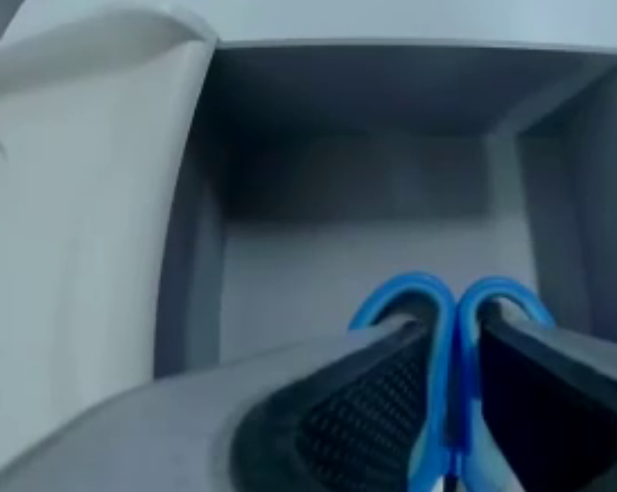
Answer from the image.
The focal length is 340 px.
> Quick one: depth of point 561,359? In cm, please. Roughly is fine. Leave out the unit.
7
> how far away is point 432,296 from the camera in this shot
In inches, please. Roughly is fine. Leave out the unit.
5
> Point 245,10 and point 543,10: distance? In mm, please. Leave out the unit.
174
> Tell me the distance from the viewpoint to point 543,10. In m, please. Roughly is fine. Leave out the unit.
0.12
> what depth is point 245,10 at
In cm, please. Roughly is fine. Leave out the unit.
18
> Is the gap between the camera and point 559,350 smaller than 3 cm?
no
